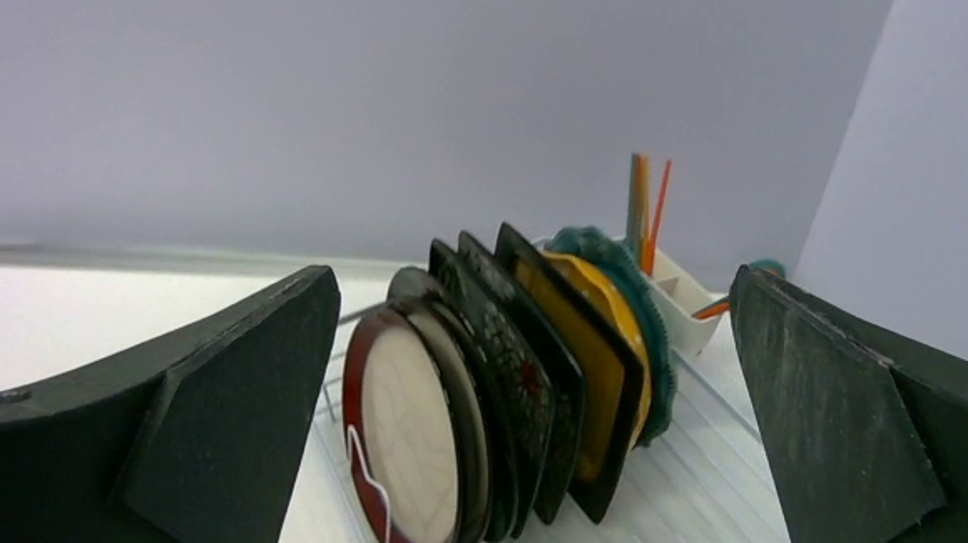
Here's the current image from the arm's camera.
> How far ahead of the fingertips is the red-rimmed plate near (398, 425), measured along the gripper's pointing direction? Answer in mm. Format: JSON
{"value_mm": 109}
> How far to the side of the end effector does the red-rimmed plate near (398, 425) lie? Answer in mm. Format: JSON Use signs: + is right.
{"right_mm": -100}
